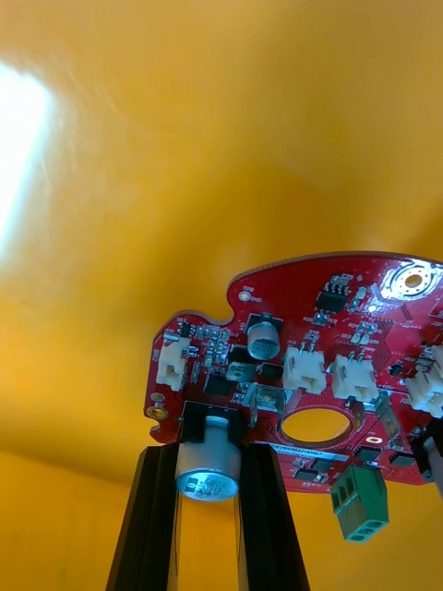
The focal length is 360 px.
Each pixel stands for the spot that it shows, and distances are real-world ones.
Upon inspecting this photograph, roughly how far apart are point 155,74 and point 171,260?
51mm

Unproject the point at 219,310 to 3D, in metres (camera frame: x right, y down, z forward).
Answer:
(0.002, 0.008, 0.125)

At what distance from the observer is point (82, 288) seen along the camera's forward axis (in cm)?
11.6

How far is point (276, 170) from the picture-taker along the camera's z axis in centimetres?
10.6

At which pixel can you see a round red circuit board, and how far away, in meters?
(305, 305), 0.078 meters

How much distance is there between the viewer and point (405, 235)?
0.12 metres

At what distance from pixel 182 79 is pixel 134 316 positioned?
72 mm

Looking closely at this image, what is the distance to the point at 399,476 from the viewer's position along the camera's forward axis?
10.9 cm

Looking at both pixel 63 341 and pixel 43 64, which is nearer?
pixel 43 64

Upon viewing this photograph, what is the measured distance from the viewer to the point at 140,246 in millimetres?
111

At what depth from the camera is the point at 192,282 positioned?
0.391 feet

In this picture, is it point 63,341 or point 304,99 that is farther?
point 63,341

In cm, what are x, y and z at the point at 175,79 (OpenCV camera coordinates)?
(-0.9, -5.3, 9.2)

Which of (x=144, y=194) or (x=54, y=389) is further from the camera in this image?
(x=54, y=389)

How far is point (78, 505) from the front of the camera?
146mm

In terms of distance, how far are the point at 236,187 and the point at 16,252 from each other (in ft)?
0.22

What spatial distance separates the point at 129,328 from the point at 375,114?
0.328ft

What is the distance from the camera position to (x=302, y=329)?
0.08 m
